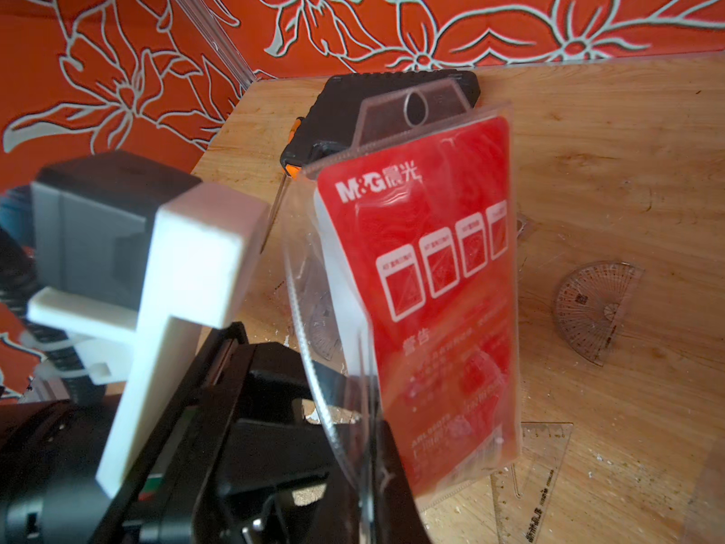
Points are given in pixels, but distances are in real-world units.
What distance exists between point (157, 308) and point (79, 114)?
0.754 m

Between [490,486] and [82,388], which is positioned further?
[490,486]

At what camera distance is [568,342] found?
28.3 cm

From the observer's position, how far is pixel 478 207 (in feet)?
0.334

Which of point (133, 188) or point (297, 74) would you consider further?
point (297, 74)

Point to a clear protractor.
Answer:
(595, 306)

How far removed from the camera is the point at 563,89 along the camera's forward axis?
39.7 centimetres

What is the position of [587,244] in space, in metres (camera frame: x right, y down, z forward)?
(0.232, -0.027, 0.310)

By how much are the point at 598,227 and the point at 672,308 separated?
9.1cm

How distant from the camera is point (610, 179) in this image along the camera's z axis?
0.326 m

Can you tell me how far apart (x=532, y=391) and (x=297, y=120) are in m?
0.531

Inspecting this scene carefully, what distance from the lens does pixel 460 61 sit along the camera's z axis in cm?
50.3

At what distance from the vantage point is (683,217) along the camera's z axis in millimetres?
285

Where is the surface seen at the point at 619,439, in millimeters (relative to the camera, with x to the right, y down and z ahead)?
(206, 125, 243)

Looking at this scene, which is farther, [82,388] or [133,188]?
[82,388]

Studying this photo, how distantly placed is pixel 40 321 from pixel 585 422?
34.1 centimetres

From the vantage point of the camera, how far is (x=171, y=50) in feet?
2.198

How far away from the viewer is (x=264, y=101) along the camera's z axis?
714 millimetres
